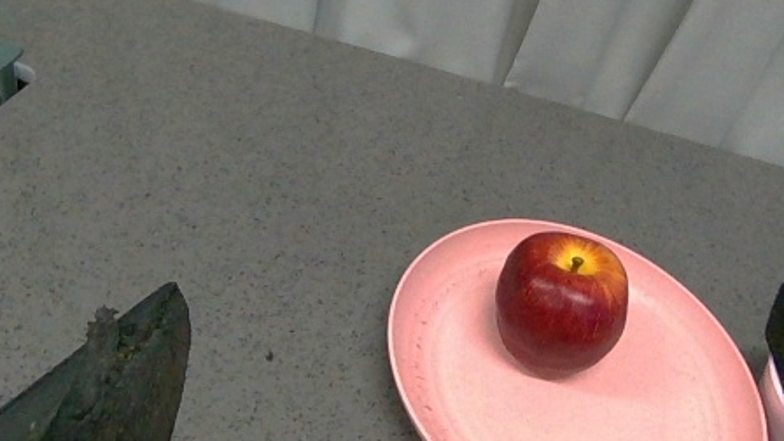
### sideways move needed to align with the apple at (562,282), in centimetres?
right: 7.4 cm

